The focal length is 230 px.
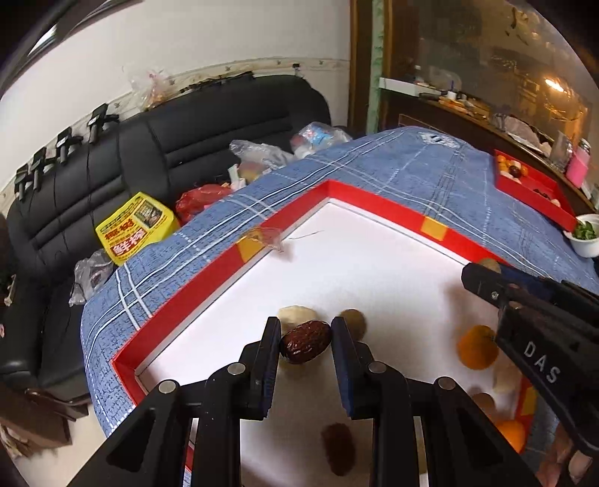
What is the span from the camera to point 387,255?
198 mm

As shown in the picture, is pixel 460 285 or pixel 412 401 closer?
pixel 412 401

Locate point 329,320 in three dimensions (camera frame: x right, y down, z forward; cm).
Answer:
(2.0, 3.8, 15.6)

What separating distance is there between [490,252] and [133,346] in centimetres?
30.4

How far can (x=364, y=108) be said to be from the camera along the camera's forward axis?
3.676 ft

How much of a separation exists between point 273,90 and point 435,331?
3.865 ft

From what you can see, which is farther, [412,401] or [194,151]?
[194,151]

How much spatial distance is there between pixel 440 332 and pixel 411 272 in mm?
60

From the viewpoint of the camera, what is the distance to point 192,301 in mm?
147

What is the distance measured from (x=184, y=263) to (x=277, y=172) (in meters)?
0.189

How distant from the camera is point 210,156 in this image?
85.1 centimetres

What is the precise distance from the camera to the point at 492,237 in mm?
224

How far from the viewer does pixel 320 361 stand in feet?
0.447

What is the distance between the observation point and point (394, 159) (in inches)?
13.75

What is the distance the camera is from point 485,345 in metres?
0.110

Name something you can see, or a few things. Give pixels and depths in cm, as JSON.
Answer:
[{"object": "red-rimmed tray", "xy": [210, 287], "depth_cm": 15.7}, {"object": "wrinkled red date", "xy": [306, 347], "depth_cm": 10.8}]

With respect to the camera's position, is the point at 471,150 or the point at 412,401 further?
the point at 471,150

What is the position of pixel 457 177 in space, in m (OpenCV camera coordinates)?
(0.286, -0.161, 0.327)
